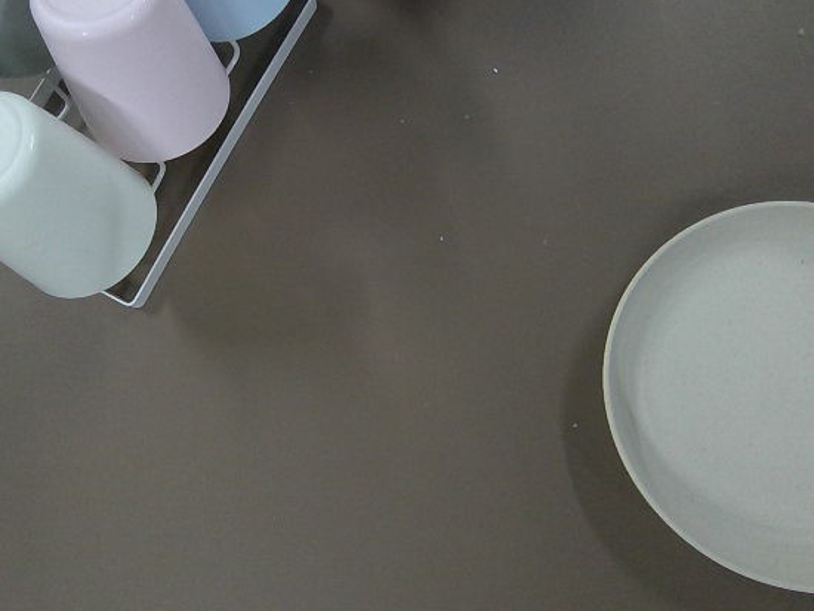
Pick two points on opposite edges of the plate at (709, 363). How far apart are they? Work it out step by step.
Physical size ~ 17.6 cm
Edges: (710, 216), (710, 557)
Size in the image = 557 - 216 = 341 px
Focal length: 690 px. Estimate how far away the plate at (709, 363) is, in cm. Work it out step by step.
Distance from the camera = focal length * physical size / size in the image = 690 * 17.6 / 341 = 35.6 cm
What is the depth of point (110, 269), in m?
0.329
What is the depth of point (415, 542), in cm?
38.2
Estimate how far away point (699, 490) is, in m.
0.367
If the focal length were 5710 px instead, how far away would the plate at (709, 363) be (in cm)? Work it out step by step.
Distance from the camera = focal length * physical size / size in the image = 5710 * 17.6 / 341 = 294.7 cm
